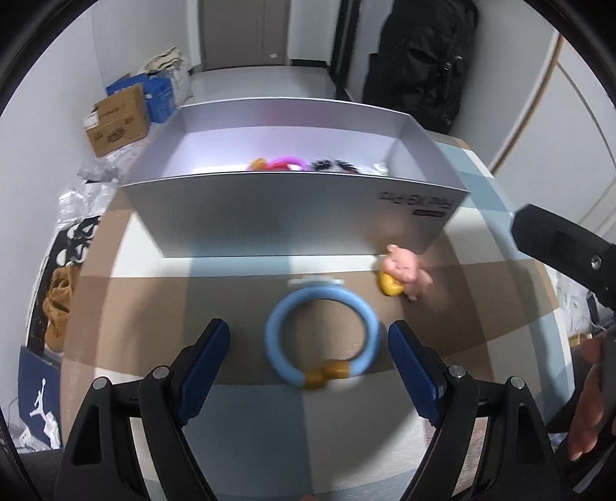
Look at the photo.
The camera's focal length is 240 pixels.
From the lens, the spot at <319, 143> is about 17.5 cm away.
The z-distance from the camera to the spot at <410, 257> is 12.6 cm.
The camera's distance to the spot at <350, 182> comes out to 9.8 cm.
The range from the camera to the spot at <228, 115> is 14.5 cm.
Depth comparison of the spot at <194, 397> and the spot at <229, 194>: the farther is the spot at <229, 194>.
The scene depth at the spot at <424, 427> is 9.5 cm.
